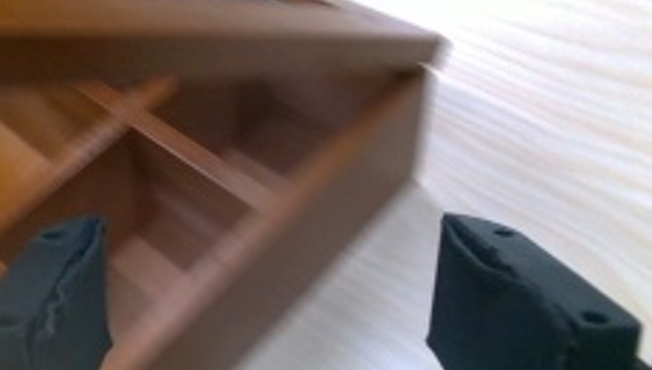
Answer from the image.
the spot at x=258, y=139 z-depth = 24.6 cm
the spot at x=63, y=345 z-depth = 7.7 cm
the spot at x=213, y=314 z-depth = 15.5 cm
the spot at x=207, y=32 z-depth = 12.4 cm
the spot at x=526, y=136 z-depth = 24.5 cm
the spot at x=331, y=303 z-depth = 20.3 cm
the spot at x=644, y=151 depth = 23.9 cm
